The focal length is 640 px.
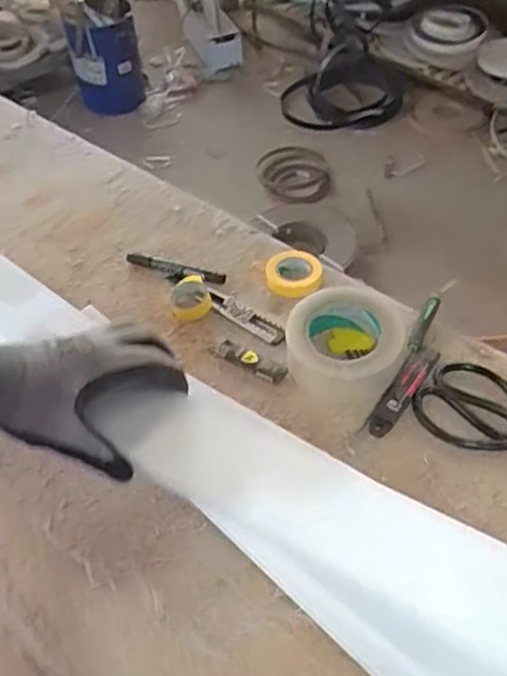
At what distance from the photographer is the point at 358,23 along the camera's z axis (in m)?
2.647

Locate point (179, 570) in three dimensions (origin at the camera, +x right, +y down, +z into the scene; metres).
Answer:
(-0.063, 0.198, 0.536)

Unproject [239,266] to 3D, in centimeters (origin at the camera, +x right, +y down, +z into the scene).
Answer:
(-1.8, -8.9, 81.6)

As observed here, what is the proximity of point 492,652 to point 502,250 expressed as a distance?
1.877 metres

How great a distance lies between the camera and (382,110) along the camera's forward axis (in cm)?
253.9

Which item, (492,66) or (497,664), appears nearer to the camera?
(497,664)

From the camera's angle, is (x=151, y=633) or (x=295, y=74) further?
(x=295, y=74)

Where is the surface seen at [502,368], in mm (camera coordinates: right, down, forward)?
(262, 33, 676)

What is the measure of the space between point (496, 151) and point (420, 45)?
22.07 inches

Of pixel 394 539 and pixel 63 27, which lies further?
pixel 63 27

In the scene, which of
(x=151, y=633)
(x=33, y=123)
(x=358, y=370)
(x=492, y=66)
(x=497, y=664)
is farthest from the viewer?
(x=492, y=66)

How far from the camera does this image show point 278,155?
2456 millimetres

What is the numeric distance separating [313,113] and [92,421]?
2286mm

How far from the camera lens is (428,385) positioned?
25.71 inches

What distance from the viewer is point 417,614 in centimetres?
44.2

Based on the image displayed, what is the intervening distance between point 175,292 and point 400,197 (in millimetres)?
1736

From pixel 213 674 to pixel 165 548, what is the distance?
4.42 inches

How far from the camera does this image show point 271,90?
2597mm

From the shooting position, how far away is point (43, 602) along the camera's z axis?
0.533m

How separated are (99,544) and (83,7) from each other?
7.806 ft

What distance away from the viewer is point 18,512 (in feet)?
1.927

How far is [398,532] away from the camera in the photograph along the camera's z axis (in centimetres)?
45.1

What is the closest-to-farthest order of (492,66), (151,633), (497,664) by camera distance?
(497,664) < (151,633) < (492,66)
